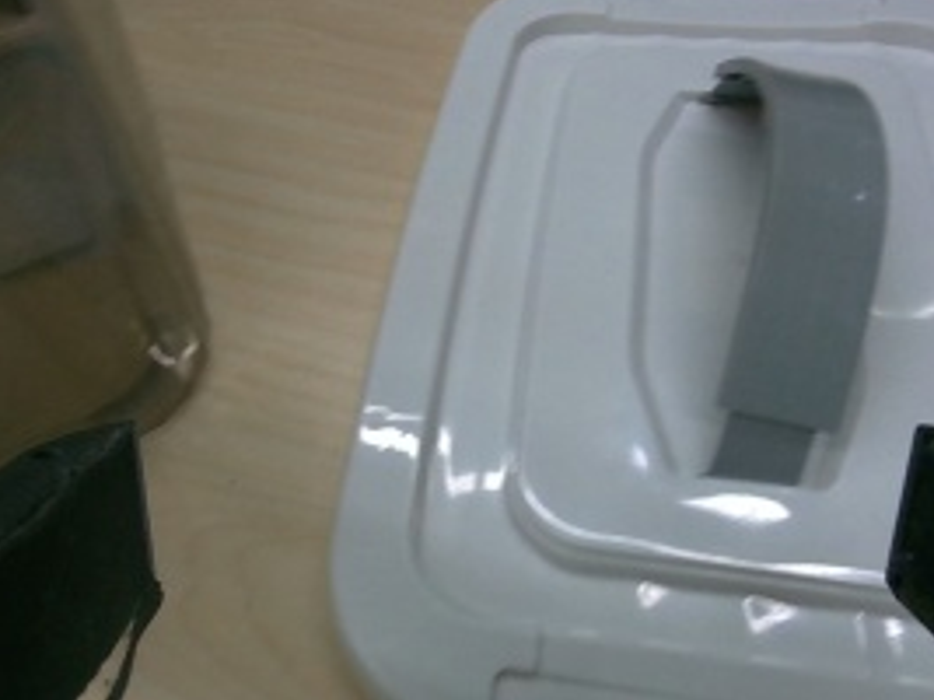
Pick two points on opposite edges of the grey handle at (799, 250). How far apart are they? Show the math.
Real size ≈ 8.9 cm
Edges: (799, 75), (799, 477)
Apparent size = 477 − 75 = 402 px
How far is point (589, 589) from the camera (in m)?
0.152
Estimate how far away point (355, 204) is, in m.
0.224
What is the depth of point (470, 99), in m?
0.245
